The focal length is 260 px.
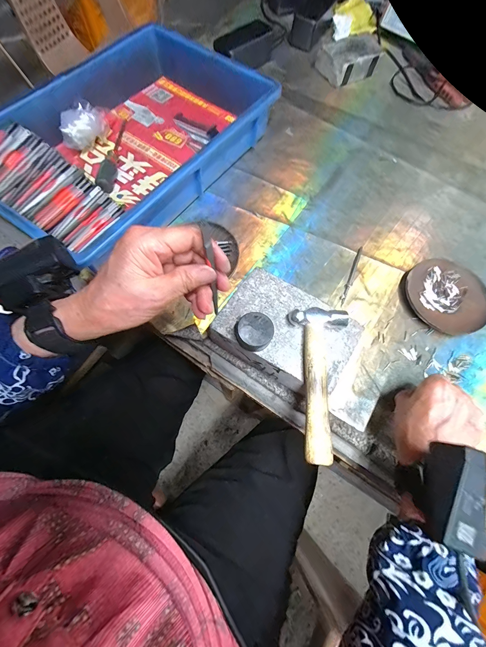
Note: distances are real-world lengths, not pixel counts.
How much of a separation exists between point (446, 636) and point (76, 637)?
0.238 metres

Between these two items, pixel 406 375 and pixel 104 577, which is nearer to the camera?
pixel 104 577

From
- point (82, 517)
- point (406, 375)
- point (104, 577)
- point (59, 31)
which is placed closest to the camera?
point (104, 577)

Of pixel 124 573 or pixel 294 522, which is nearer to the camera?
pixel 124 573

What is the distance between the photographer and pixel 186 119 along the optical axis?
47.6cm

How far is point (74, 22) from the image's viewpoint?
1.087 m

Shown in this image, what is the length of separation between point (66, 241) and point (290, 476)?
46.9cm

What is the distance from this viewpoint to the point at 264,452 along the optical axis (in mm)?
413

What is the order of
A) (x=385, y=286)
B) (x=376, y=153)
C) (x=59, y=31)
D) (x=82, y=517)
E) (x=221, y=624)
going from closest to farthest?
(x=82, y=517)
(x=221, y=624)
(x=385, y=286)
(x=376, y=153)
(x=59, y=31)

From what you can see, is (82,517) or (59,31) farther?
(59,31)

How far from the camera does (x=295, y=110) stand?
0.506 m

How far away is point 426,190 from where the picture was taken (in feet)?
1.492

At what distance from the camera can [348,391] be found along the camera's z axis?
32.5cm

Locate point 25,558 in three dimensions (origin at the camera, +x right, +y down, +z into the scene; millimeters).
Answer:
(-144, 156, 172)

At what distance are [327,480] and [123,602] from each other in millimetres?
749

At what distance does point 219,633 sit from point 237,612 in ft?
0.129

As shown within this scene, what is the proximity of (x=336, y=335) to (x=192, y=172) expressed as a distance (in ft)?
0.939

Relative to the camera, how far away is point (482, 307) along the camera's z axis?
36.1 centimetres

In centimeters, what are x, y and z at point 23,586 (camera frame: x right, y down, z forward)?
(-13.1, 15.7, 15.5)

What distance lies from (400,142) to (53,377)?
664 millimetres

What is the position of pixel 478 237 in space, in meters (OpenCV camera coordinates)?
(0.385, -0.140, 0.425)

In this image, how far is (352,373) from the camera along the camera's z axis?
0.333 meters

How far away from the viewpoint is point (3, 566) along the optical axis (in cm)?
16.1
